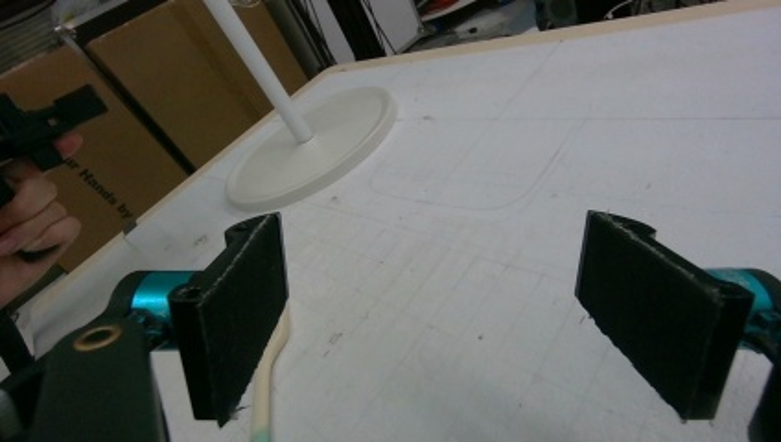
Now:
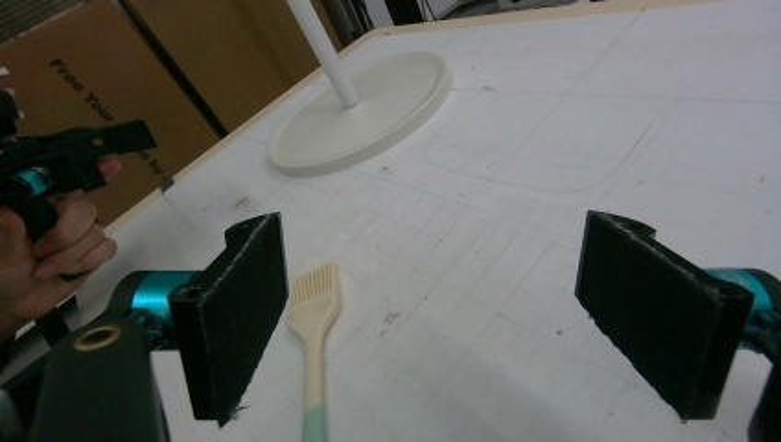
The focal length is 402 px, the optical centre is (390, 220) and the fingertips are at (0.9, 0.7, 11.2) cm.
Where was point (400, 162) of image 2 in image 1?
[348, 192]
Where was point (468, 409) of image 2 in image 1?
[400, 416]
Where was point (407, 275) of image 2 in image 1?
[351, 296]
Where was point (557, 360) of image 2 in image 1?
[478, 361]
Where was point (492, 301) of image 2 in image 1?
[424, 314]
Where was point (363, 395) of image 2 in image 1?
[307, 413]
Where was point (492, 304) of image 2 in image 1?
[424, 317]
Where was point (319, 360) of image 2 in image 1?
[267, 384]
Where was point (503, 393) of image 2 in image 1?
[430, 397]
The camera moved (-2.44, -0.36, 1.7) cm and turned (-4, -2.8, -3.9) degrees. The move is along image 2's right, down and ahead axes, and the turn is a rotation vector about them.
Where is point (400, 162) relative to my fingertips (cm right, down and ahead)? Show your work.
Match in image 1: (348, 192)
Lens distortion: small
Corrected for the turn = (348, 192) rotated by (4, 2.8, 3.9) degrees = (370, 162)
Shift in x = 370 − 400 = -30 px
Pixels from centre = 370 − 390 = -20 px
Depth = (focal length × move right − pixels from centre × move ahead) / shift = (402 × (-2.44) − (-20) × 1.7) / (-30) = (-980.88 − (-34)) / (-30) = -946.88 / (-30) = 31.6 cm
Right of the camera = (x − centre x) × depth / focal length = (400 − 390) × 31.6 / 402 = 0.8 cm
Down from the camera = (y − centre y) × depth / focal length = (162 − 220) × 31.6 / 402 = -4.6 cm
From the fingertips = (right, down, depth) − fingertips = (0.8, -4.6, 31.6) − (0.9, 0.7, 11.2) = (-0.1, -5.3, 20.4) cm
Would closing now pinch that exact spot? no
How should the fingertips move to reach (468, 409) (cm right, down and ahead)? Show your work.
Match in image 1: (400, 416)
Lens distortion: small
Corrected for the turn = (400, 416) rotated by (4, 2.8, 3.9) degrees = (407, 384)
Shift in x = 407 − 468 = -61 px
Pixels from centre = 407 − 390 = 17 px
Depth = (focal length × move right − pixels from centre × move ahead) / shift = (402 × (-2.44) − 17 × 1.7) / (-61) = (-980.88 − 28.9) / (-61) = -1009.78 / (-61) = 16.6 cm
Right of the camera = (x − centre x) × depth / focal length = (468 − 390) × 16.6 / 402 = 3.2 cm
Down from the camera = (y − centre y) × depth / focal length = (409 − 220) × 16.6 / 402 = 7.8 cm
From the fingertips = (right, down, depth) − fingertips = (3.2, 7.8, 16.6) − (0.9, 0.7, 11.2) = (2.3, 7.1, 5.4) cm
Would closing now pinch that exact spot? no
